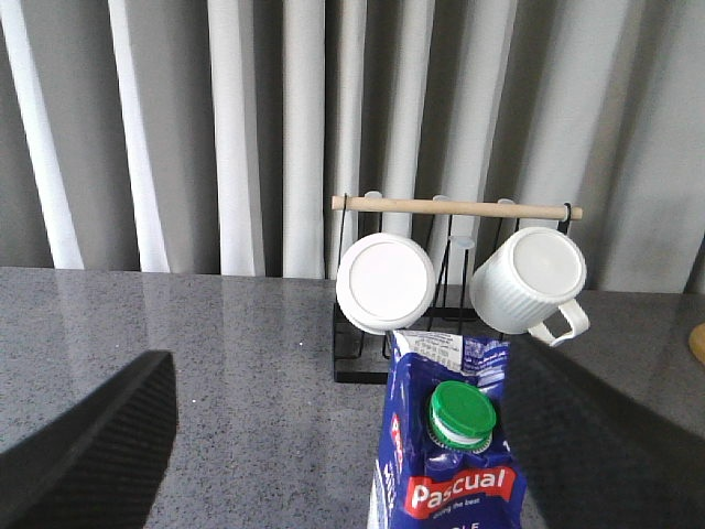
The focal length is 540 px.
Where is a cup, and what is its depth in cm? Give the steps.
Location: (532, 278)
Endpoints: (471, 290), (583, 284)
Size in pixels = sqrt((583 - 471)**2 + (290 - 284)**2) = 112 px
Actual size ~ 10.7 cm
Depth = focal length * actual size / size in pixels = 540 * 10.7 / 112 = 51.6 cm
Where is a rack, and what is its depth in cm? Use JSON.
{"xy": [354, 342], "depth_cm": 59.5}
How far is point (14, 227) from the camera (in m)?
0.743
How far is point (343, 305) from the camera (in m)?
0.477
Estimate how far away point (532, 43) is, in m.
0.615
